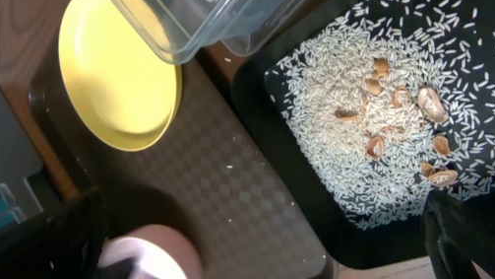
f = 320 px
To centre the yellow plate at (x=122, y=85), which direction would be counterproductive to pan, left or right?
right
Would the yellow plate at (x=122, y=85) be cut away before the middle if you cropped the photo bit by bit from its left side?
yes
